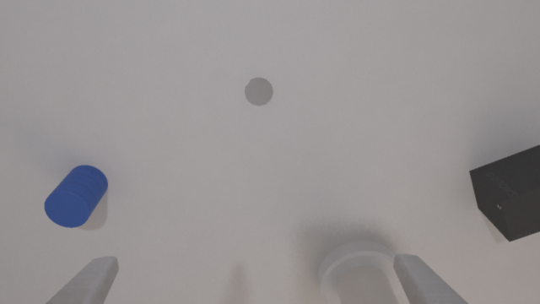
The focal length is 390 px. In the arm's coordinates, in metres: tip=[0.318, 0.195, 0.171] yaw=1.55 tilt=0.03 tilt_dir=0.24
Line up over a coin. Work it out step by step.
Coin: at (258, 91)
Where the gripper would land: (254, 57)
Offset right in the image ≈ 0.003 m
Offset up in the image ≈ -0.029 m
Image right, in the arm's axes = (cos(yaw), sin(yaw)) = (cos(1.55), sin(1.55)) = (0.021, 1.000)
Image up, in the arm's axes = (-sin(yaw), cos(yaw)) = (-1.000, 0.021)
Move = offset right * image right + offset up * image up = 0.003 * (0.021, 1.000) + (-0.029) * (-1.000, 0.021) = (0.029, 0.002) m
New position = tip + move = (0.318, 0.195) + (0.029, 0.002) = (0.347, 0.197) m
Length of the move = sqrt(0.029^2 + 0.002^2) = 0.029 m
Lined up before moving (within 0.02 m)? 0.029 >= 0.02, so no
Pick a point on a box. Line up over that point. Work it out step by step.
Box: at (510, 193)
Where the gripper would land: (254, 57)
Offset right in the image ≈ 0.221 m
Offset up in the image ≈ -0.106 m
Image right, in the arm's axes = (cos(yaw), sin(yaw)) = (cos(1.55), sin(1.55)) = (0.021, 1.000)
Image up, in the arm's axes = (-sin(yaw), cos(yaw)) = (-1.000, 0.021)
Move = offset right * image right + offset up * image up = 0.221 * (0.021, 1.000) + (-0.106) * (-1.000, 0.021) = (0.111, 0.219) m
New position = tip + move = (0.318, 0.195) + (0.111, 0.219) = (0.429, 0.414) m
Length of the move = sqrt(0.111^2 + 0.219^2) = 0.246 m
Lined up before moving (within 0.02 m)? 0.246 >= 0.02, so no
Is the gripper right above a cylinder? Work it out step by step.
Cylinder: at (76, 197)
Where the gripper would land: (254, 57)
Offset right in the image ≈ -0.151 m
Offset up in the image ≈ -0.106 m
Image right, in the arm's axes = (cos(yaw), sin(yaw)) = (cos(1.55), sin(1.55)) = (0.021, 1.000)
Image up, in the arm's axes = (-sin(yaw), cos(yaw)) = (-1.000, 0.021)
Move = offset right * image right + offset up * image up = -0.151 * (0.021, 1.000) + (-0.106) * (-1.000, 0.021) = (0.103, -0.153) m
New position = tip + move = (0.318, 0.195) + (0.103, -0.153) = (0.421, 0.042) m
Length of the move = sqrt(0.103^2 + (-0.153)^2) = 0.184 m
Lined up (within 0.02 m)? 0.184 >= 0.02, so no
